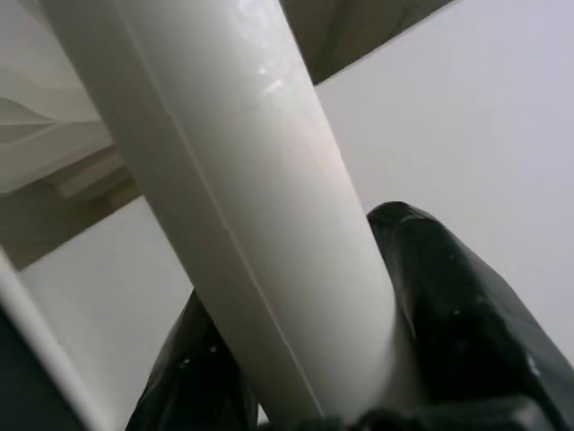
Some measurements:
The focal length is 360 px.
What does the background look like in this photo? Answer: It is mostly a plain, pale surface, with a brownish area and some white shapes towards the upper left.
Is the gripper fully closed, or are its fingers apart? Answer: Fingers apart
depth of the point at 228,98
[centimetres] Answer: about 6.2 cm
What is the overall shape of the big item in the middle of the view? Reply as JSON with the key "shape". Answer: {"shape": "long and rounded, like a tube"}
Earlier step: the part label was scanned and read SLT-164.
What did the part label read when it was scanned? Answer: SLT-164
